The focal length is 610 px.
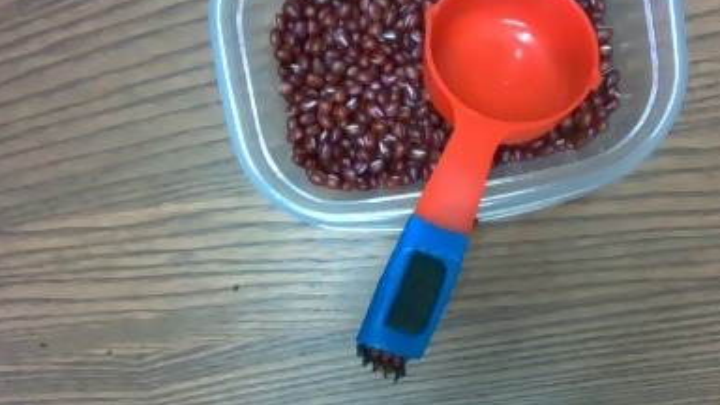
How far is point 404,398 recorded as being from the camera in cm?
29.6

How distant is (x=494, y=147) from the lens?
212 mm

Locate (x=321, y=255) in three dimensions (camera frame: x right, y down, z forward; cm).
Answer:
(-1.8, 2.6, 29.7)

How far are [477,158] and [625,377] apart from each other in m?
0.15

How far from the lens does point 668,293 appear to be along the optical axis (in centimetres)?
27.4

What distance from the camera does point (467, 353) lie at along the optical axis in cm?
29.0

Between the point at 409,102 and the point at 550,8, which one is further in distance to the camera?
the point at 409,102

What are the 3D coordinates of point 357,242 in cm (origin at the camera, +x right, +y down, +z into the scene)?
(-0.1, 2.0, 29.4)

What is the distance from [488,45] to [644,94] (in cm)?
6.2

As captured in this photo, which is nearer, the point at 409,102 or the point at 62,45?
the point at 409,102

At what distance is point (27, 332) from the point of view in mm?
323

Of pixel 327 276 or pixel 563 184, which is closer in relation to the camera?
pixel 563 184

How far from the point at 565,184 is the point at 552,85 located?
49mm

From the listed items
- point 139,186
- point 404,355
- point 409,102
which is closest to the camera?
point 404,355

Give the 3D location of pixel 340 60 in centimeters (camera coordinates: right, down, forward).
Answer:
(-0.8, -5.8, 25.6)

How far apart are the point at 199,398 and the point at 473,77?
209 mm

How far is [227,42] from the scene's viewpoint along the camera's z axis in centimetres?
22.0

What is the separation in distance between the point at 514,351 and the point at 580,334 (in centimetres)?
3.2

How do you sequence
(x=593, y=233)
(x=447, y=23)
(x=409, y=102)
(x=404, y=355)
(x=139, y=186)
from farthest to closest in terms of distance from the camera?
(x=139, y=186), (x=593, y=233), (x=409, y=102), (x=447, y=23), (x=404, y=355)

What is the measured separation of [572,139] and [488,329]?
0.336 ft

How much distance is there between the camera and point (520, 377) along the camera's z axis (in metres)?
0.29

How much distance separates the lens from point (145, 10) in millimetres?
302

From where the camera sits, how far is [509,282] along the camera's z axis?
0.28 meters
